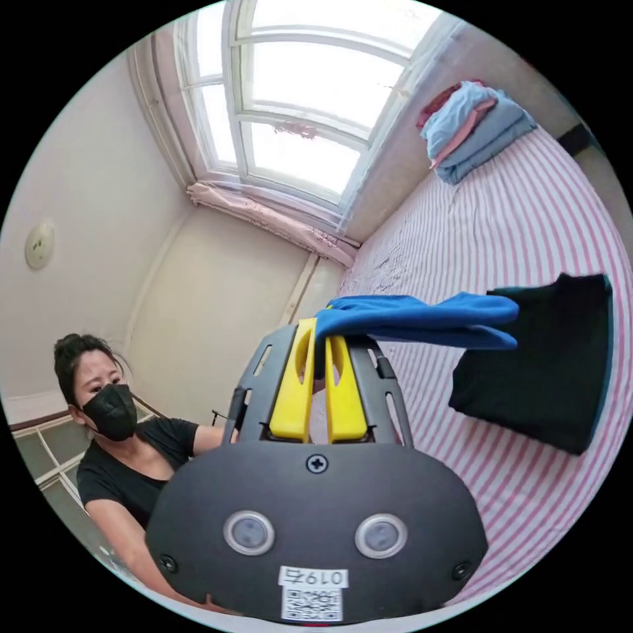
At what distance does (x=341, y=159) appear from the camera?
67.03 inches

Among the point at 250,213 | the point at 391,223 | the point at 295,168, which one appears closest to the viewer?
the point at 391,223

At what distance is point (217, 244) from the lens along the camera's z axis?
2.65 m

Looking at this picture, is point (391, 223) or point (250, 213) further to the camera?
point (250, 213)

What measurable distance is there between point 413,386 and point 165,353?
3.22m

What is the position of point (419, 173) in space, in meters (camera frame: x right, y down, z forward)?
(0.892, -1.292, 1.157)

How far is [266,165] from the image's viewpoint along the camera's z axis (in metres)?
2.12

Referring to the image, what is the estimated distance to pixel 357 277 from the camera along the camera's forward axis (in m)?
2.17

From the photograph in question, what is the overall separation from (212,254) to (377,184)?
8.469ft

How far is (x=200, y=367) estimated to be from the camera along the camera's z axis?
2420mm

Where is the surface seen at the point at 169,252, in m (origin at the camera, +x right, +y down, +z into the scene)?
(-2.552, -1.199, 2.443)

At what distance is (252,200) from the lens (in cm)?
228.8

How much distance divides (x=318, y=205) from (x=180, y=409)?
12.230 ft

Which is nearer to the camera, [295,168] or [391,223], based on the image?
[391,223]

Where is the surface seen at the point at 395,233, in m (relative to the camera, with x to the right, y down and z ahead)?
(0.661, -0.750, 1.392)

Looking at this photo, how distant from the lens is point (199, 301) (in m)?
2.52

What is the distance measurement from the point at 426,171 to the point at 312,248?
6.350ft

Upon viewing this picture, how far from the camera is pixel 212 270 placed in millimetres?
2602

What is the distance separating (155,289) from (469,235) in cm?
374.6

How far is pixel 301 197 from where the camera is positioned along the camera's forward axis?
2.31m

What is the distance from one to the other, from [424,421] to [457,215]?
0.85 meters

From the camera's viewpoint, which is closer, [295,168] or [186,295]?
[295,168]

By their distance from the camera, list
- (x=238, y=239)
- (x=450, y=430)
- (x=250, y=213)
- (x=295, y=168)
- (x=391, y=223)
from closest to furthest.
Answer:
(x=450, y=430) → (x=391, y=223) → (x=295, y=168) → (x=250, y=213) → (x=238, y=239)
